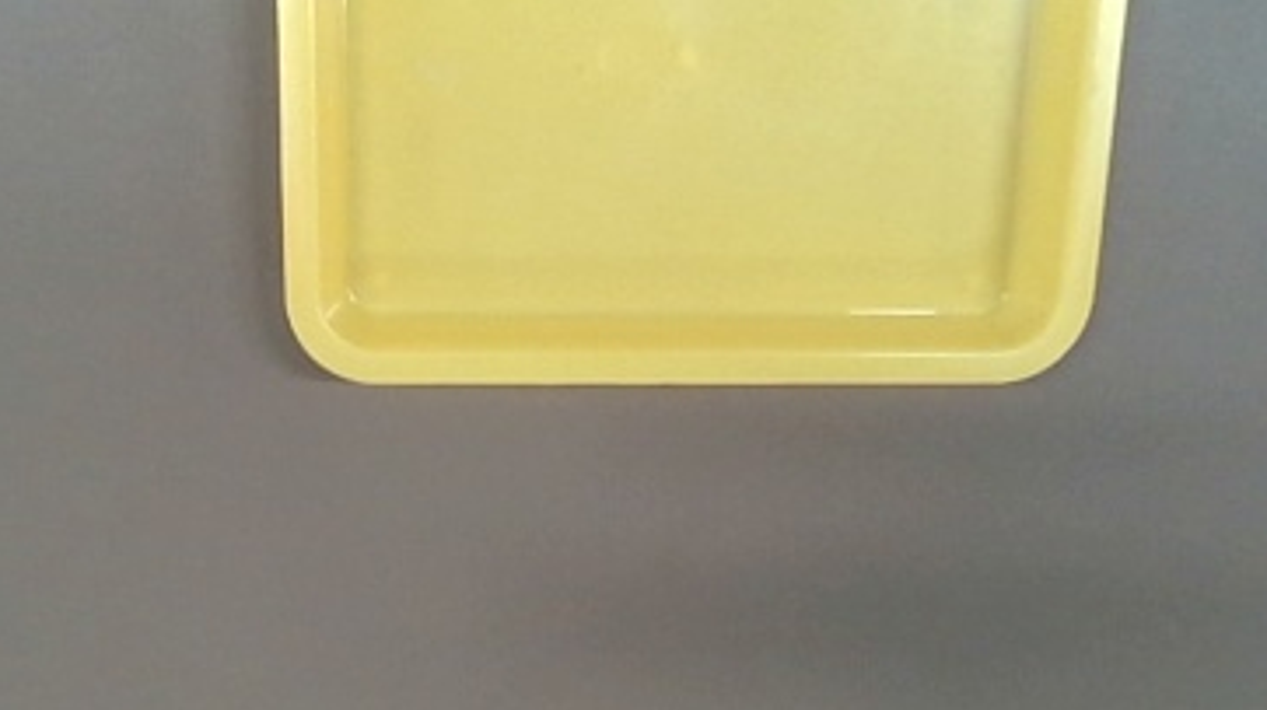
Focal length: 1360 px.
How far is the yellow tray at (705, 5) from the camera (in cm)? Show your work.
Actual size ≈ 33.4 cm
Edges: (281, 36), (1118, 36)
Size in the image = 1118 - 281 = 837 px
Distance from the camera = focal length × actual size / size in the image = 1360 × 33.4 / 837 = 54.3 cm
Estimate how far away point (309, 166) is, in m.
0.545
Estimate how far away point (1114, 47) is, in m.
0.542
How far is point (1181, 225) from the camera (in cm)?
57.8
